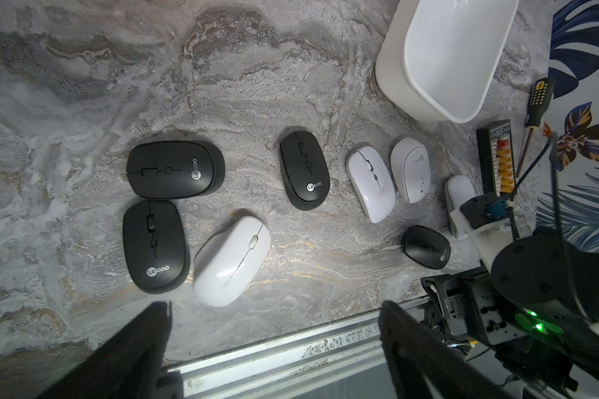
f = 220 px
Would shifting the black mouse at pixel x=171, y=169 a little to the left in the picture bring it closer to the white mouse at pixel x=371, y=180 there?
=> no
Holding the mice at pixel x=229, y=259 still, which way must the gripper be shifted, left or right as the camera sees it, to end up at the mice?
=> left
Treated as a south-up map, would the mice lie to the south of the white mouse at pixel x=371, y=180?
=> no
Suppose the image is rotated so its right edge becomes the top edge. Would the black mouse at pixel x=171, y=169 be above or below the white mouse at pixel x=371, y=180?
=> below
